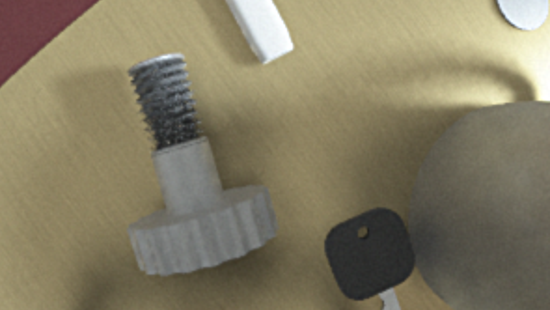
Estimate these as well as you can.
Give an estimate of the distance between the surface at 343,51 and the surface at 526,90.
Answer: Around 6.8 centimeters.
What's the z-distance of the surface at 355,10 from the camera?
Answer: Around 14.1 centimeters.
The surface at 133,215 is how far from the camera?
Answer: Around 13.9 centimeters.
How far away from the viewer does the surface at 327,88 sit?
Answer: Around 14.1 centimeters.
How much distance lies between the surface at 530,30 and the surface at 355,10, point to point?
Answer: Around 6.6 centimeters.
i need the depth for the surface at 526,90
Answer: Around 14.7 centimeters.
Can you tell how far the surface at 343,51 is from the camera?
Answer: Around 14.1 centimeters.
distance the surface at 327,88 and the surface at 394,21
Answer: Around 3.1 centimeters.
